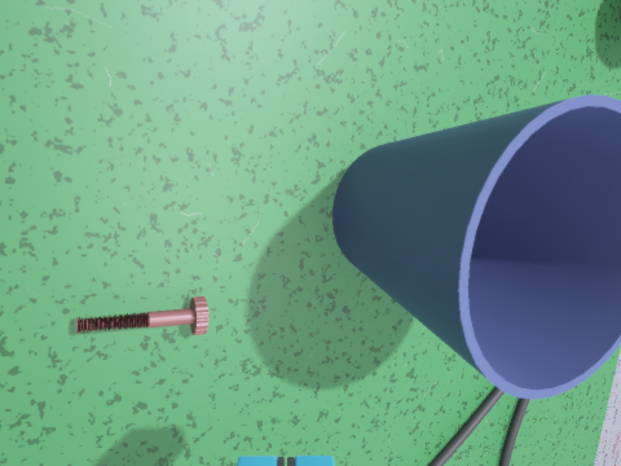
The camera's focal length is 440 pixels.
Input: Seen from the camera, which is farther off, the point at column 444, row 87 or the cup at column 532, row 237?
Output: point at column 444, row 87
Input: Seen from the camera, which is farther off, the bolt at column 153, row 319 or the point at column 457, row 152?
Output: bolt at column 153, row 319
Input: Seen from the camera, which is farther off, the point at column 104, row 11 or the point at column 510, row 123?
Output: point at column 104, row 11
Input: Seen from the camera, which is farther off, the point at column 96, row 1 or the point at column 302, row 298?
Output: point at column 302, row 298
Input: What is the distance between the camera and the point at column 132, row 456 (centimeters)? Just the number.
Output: 17.6
